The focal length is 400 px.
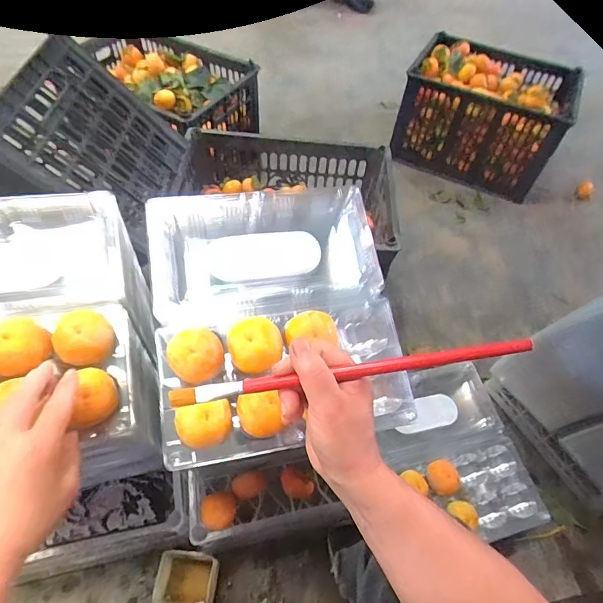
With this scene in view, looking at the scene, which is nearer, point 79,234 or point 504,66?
point 79,234

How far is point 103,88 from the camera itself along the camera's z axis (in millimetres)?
741

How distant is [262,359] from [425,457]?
61.1 centimetres

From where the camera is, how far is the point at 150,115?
2.712 ft

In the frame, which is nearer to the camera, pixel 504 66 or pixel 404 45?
pixel 504 66

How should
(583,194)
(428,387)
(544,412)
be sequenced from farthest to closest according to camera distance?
(583,194) → (428,387) → (544,412)

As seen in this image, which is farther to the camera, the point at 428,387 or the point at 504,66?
the point at 504,66

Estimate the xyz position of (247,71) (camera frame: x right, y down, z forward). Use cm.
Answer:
(-15.2, -64.9, 113.9)

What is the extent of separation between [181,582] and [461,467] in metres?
0.521

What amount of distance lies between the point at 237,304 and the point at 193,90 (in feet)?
2.943

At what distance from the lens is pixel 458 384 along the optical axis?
0.800 meters

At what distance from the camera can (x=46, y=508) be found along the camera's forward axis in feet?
0.990

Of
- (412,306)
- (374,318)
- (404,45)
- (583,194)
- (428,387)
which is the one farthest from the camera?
(404,45)

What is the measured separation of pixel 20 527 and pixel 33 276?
31.8cm

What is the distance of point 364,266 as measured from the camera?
1.597 ft

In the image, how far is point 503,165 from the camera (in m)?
1.238

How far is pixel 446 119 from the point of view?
1.227 m

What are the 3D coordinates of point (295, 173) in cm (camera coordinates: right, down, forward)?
(-1.5, -32.7, 103.6)

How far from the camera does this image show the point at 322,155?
0.997 meters

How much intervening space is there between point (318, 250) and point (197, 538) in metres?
0.454

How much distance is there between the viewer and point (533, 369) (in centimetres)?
66.2

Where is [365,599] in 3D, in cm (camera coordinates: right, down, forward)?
(6.4, 29.7, 40.3)

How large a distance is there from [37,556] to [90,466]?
12.6cm
